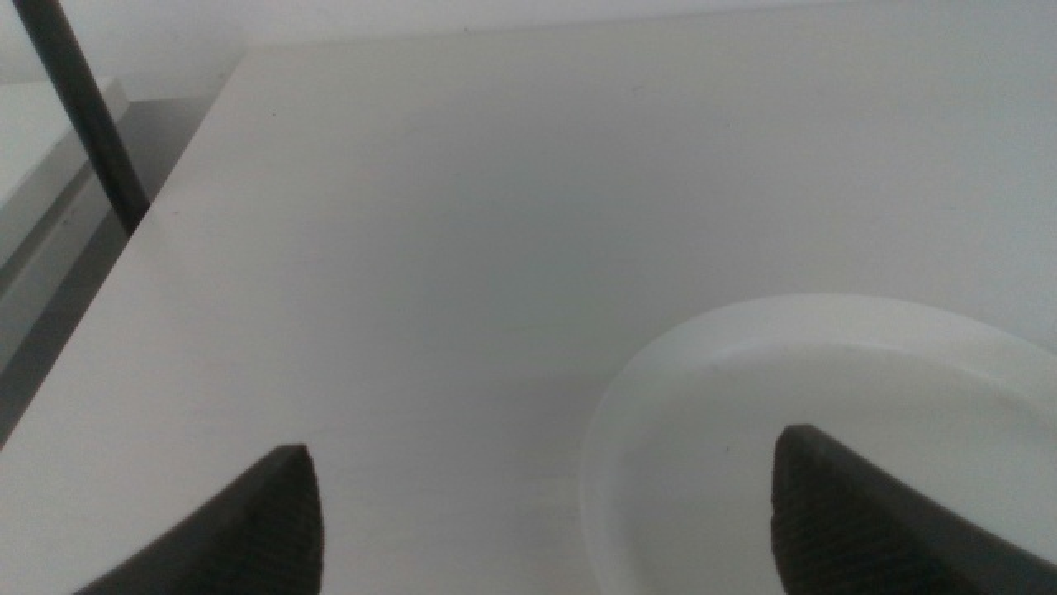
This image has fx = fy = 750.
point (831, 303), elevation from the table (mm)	16
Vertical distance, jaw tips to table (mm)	119
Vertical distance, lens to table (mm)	220
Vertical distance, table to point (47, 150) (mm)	15
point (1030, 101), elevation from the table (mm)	0
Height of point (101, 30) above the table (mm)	26
